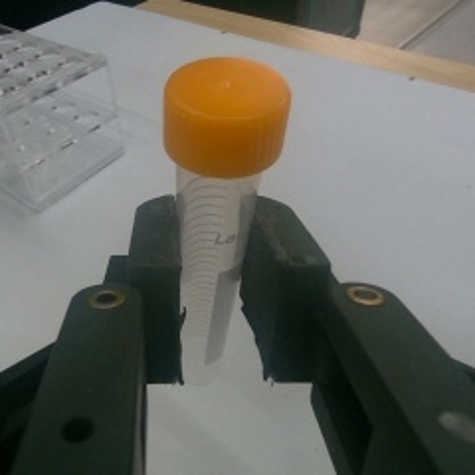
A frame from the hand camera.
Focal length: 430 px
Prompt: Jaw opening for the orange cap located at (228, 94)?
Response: Around 1.7 cm

